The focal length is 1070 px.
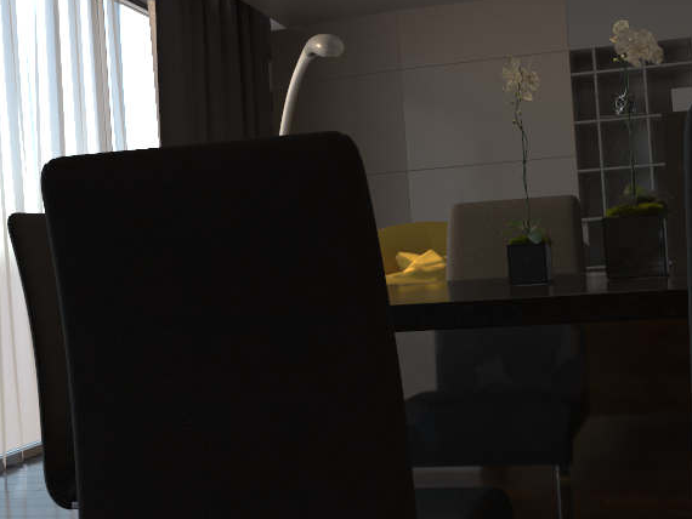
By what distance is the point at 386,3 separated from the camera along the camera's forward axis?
7.05 meters

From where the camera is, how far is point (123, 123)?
616cm

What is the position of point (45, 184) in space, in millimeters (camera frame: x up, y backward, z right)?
(82, -1207, -325)

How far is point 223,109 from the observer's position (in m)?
6.69

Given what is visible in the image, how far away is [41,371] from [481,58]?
5413 millimetres

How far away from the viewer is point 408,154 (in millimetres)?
7261

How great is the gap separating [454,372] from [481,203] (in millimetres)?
1063

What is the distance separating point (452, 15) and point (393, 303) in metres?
5.85

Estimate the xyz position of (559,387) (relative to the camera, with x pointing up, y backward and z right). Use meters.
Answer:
(-0.23, -1.93, 0.39)

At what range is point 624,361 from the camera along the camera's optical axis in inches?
74.2

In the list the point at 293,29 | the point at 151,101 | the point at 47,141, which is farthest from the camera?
the point at 293,29

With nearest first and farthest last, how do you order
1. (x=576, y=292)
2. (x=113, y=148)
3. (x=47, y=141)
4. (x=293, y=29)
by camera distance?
(x=576, y=292)
(x=47, y=141)
(x=113, y=148)
(x=293, y=29)

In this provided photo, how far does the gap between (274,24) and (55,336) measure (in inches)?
241

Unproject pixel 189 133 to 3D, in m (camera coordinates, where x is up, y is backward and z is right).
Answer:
(0.71, -6.11, -0.87)

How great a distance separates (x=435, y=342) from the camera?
6.56 ft

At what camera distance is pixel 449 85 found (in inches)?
282

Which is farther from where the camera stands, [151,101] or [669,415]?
[151,101]

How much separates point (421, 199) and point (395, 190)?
8.0 inches

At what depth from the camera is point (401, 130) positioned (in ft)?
23.9

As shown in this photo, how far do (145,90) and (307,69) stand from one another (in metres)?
1.32

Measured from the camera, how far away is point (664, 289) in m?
1.42

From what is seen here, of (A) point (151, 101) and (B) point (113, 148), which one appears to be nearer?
(B) point (113, 148)
